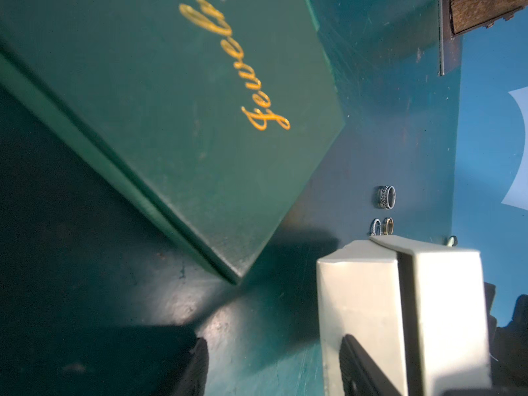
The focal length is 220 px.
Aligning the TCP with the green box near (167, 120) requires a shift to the left.
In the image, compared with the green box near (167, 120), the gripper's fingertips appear lower.
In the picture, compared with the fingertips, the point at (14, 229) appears higher.
